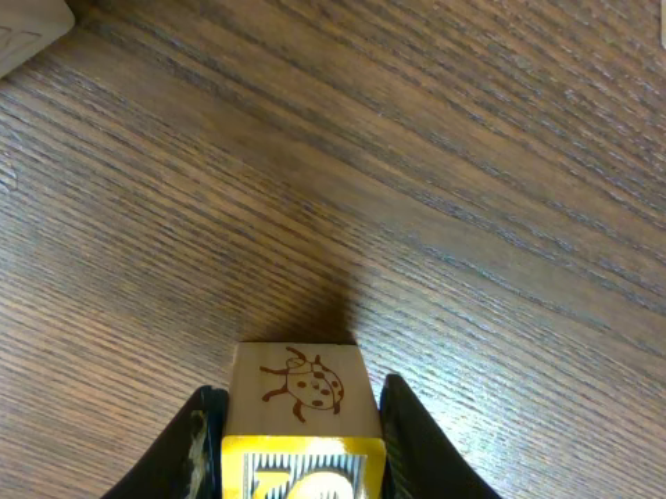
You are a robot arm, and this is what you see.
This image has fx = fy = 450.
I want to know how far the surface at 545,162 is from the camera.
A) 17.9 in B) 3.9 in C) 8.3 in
B
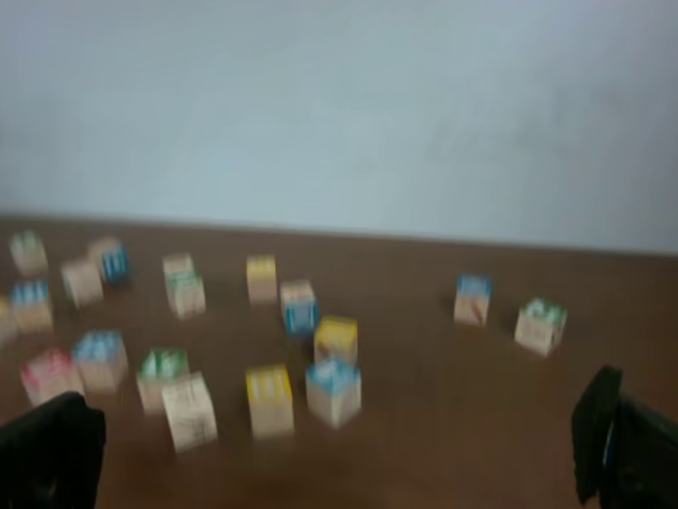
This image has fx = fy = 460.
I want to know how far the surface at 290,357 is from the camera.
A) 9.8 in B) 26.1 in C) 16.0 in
C
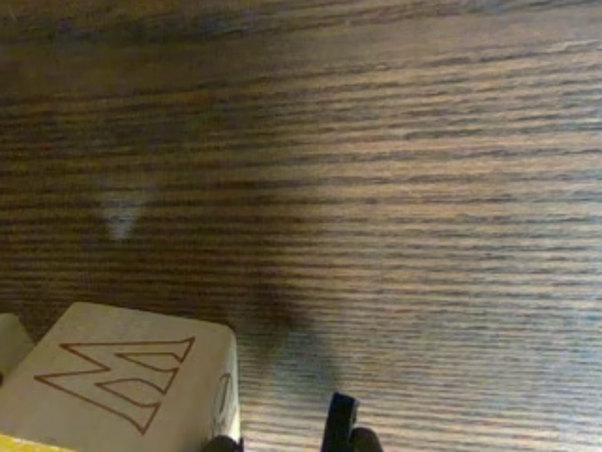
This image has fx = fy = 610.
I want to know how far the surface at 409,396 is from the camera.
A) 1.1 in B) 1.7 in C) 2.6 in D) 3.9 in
D
